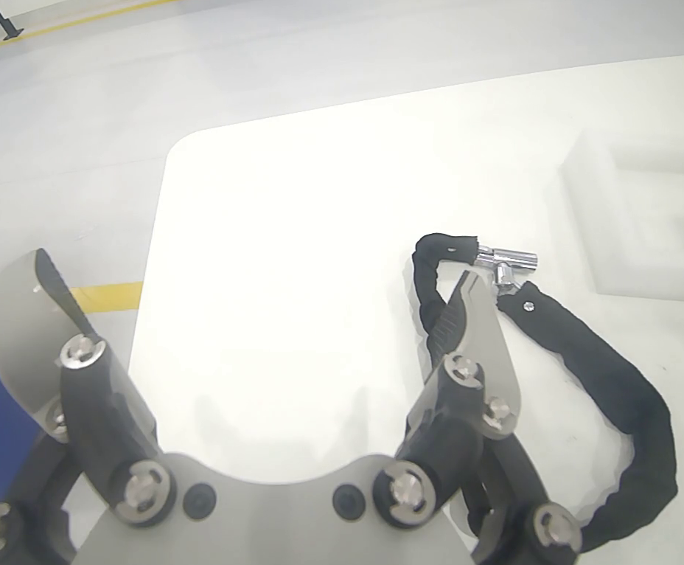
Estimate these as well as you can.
Q1. How far is the point at <300, 345> from me, looking through this camera? Tell me briefly.
A1. Somewhere near 31.3 cm.

Q2. How far is it from the point at <419, 178> over to the point at <572, 412>? Tell me briefly.
A2. The distance is about 25.6 cm.

Q3. So how far away from us is the point at <447, 359> in this picture? Tell me briefly.
A3. 9.6 cm, roughly.

Q4. Which is at less depth: the point at <189, 15> or the point at <161, 475>? Tell me briefly.
A4. The nearer one is the point at <161, 475>.

Q5. Depth to the point at <572, 412>, please. Tell me briefly.
A5. Somewhere near 28.4 cm.

